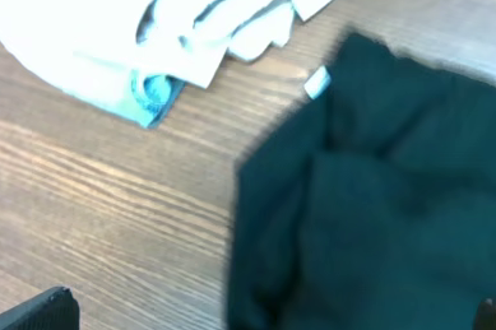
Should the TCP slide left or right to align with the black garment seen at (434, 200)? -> Right.
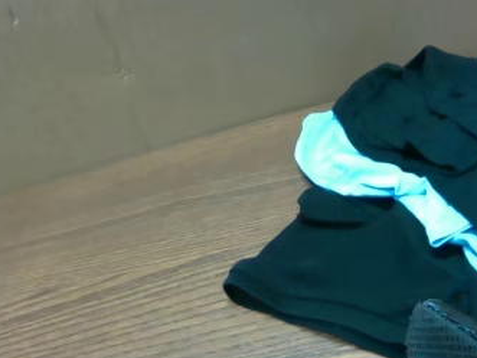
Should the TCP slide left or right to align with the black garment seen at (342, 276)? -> Right.
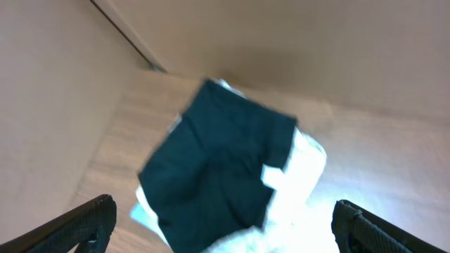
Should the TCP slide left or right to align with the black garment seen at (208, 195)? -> Left.
